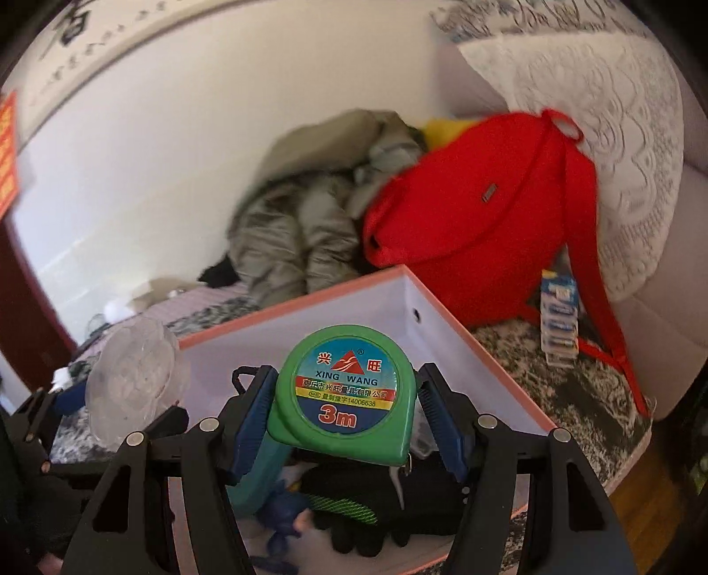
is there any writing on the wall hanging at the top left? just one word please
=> yes
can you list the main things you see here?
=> tape measure, box, backpack, jacket, black glove, sofa
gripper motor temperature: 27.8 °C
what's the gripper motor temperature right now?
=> 27.8 °C
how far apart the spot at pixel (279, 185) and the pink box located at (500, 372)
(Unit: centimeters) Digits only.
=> 47.5
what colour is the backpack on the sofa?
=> the backpack is red.
